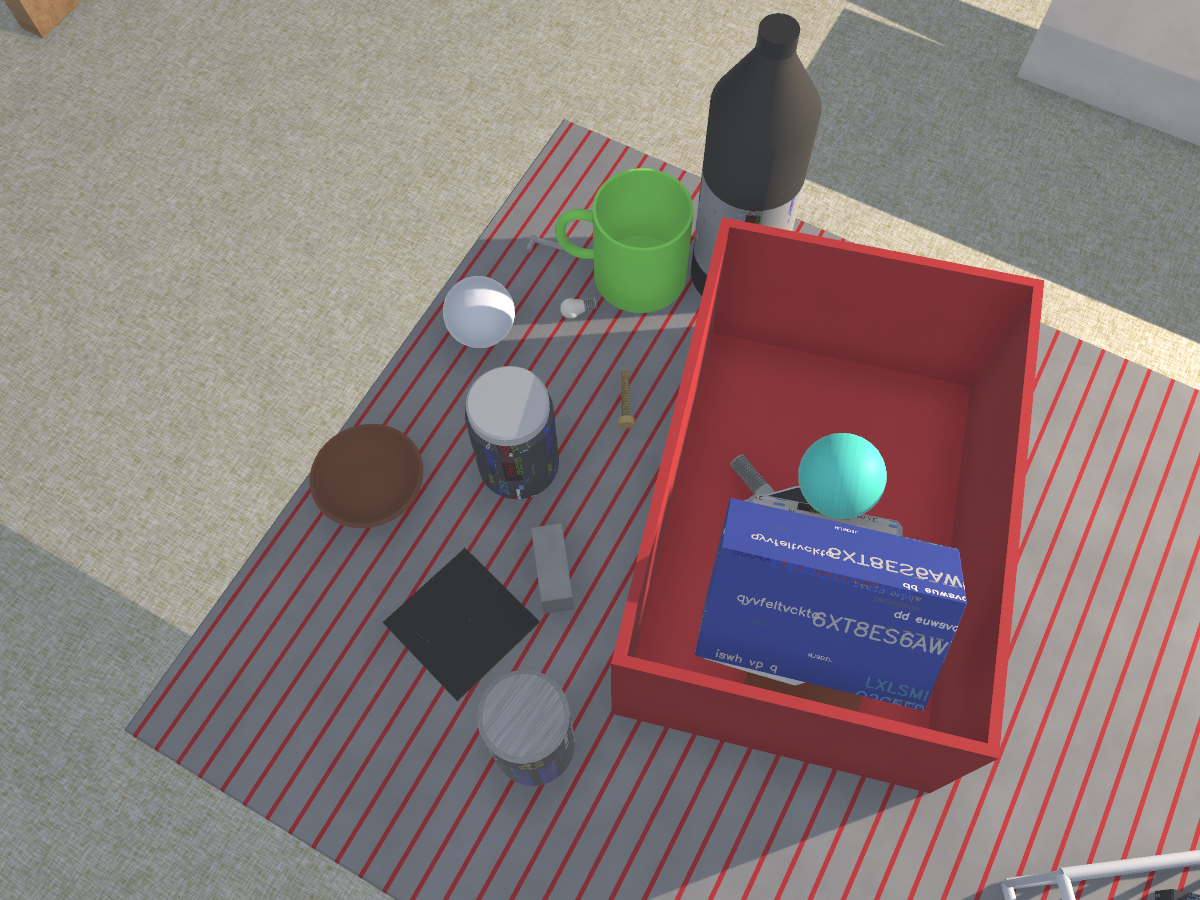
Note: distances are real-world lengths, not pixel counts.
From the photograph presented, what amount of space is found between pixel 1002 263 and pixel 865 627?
1279 millimetres

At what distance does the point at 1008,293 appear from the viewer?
2.876 ft

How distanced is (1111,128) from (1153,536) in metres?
1.279

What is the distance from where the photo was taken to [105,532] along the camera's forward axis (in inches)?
65.19

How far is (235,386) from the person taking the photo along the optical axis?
1.759 metres

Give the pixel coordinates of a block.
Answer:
(552, 568)

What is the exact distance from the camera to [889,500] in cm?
96.6

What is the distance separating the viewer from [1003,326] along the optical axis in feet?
3.010

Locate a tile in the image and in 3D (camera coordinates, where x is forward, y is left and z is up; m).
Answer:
(461, 623), at (0.923, 0.117, -0.147)

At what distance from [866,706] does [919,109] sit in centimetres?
141.9

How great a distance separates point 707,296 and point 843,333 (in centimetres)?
18.5

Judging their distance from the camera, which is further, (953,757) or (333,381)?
(333,381)

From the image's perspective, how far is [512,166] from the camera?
1.939m

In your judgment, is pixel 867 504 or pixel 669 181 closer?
pixel 867 504

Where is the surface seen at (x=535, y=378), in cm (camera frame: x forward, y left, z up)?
(88.3, 5.2, 5.8)

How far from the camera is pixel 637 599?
757mm

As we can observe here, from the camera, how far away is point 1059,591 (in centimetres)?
93.2

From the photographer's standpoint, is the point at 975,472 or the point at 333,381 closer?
the point at 975,472

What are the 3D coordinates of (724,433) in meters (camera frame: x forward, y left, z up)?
(0.995, -0.114, 0.015)
